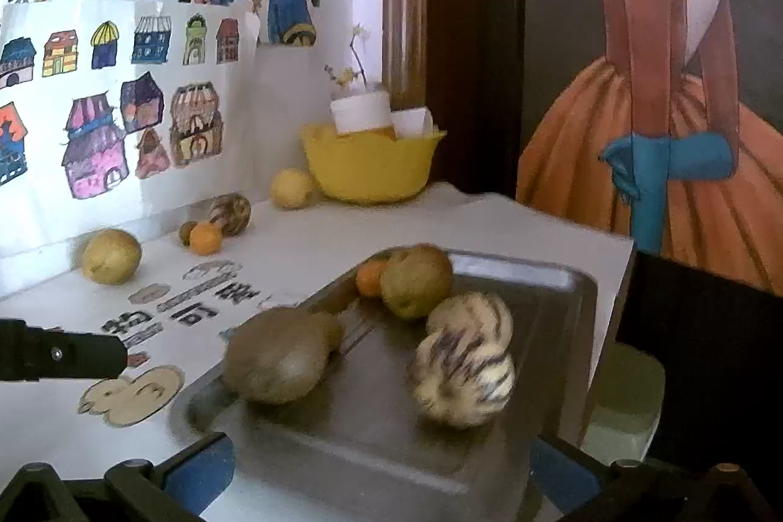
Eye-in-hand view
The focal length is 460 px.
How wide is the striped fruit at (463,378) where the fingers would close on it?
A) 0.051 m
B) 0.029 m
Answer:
A
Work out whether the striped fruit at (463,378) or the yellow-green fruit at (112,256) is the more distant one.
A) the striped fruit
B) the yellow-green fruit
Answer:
B
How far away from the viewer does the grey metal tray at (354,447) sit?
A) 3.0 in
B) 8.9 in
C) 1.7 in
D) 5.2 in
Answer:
B
